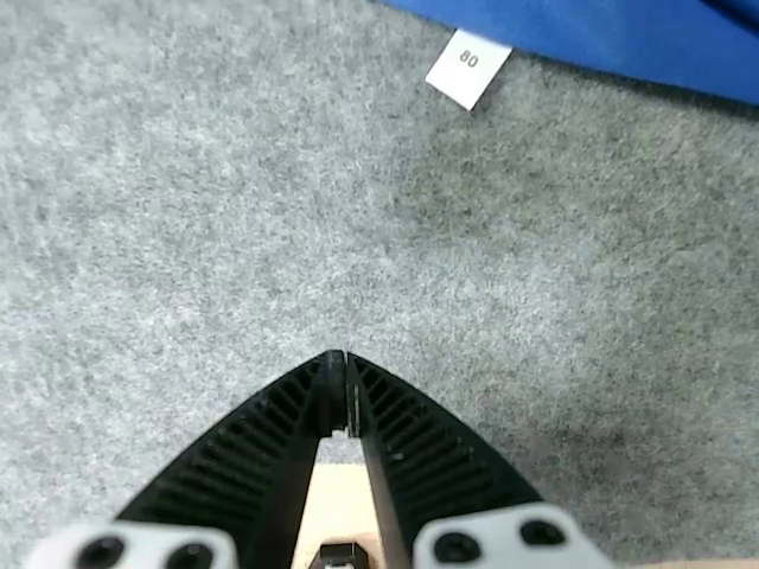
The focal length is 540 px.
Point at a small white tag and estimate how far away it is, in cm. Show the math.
Pixel: (467, 68)
Opposite edges: (444, 49), (492, 80)
Apparent span = √((492 − 444)² + (80 − 49)²) = 57 px
Actual span ≈ 1.4 cm
Depth = focal length × actual span ÷ apparent span = 540 × 1.4 ÷ 57 = 13.3 cm
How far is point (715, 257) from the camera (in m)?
0.150
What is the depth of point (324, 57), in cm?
13.6
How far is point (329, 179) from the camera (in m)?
0.146
